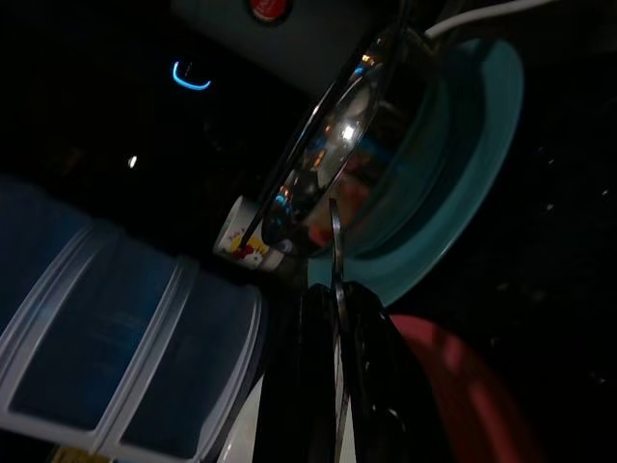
1. In three-dimensional space, how far apart are the spot at <452, 355> and the spoon at <335, 289>? (in cm) Tell me briefly.
8.5 centimetres or so.
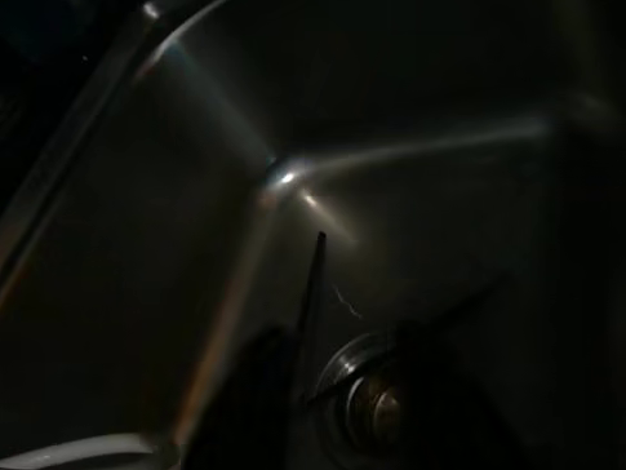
2. In three-dimensional space, how far apart are the round metal drain at <367, 404> and the spot at <287, 93>? (in cm) Tell me briefly.
26.4 centimetres or so.
